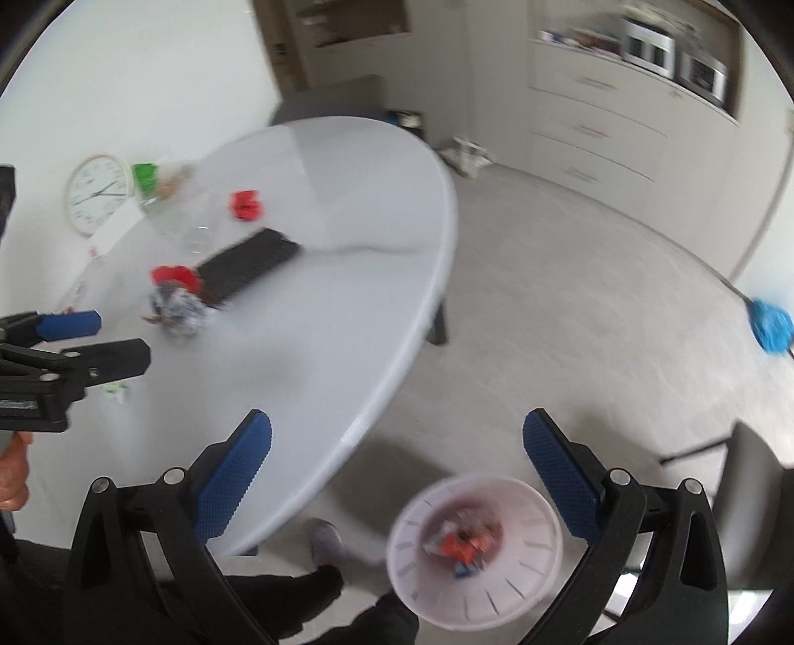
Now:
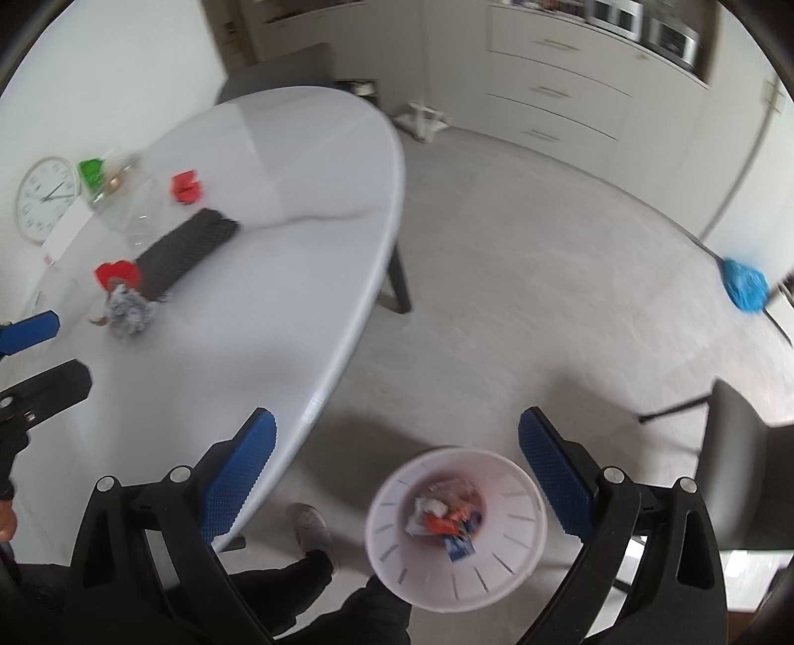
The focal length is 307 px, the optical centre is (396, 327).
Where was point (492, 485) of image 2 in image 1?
[512, 513]
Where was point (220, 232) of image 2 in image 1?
[281, 252]
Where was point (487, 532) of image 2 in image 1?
[502, 558]
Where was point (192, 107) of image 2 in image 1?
[246, 126]
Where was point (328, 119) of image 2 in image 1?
[382, 154]
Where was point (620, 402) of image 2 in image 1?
[643, 443]
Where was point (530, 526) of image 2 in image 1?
[545, 553]
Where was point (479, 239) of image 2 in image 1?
[516, 277]
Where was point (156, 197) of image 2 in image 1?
[214, 210]
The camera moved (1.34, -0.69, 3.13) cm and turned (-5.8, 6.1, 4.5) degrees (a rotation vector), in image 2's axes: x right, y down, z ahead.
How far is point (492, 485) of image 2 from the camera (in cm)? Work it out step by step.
Match in image 1: (512, 513)
Lens distortion: too large to triangulate
Depth ≈ 48.0 cm
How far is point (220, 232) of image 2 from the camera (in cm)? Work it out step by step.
Match in image 1: (281, 252)
Lens distortion: too large to triangulate
Depth ≈ 28.6 cm
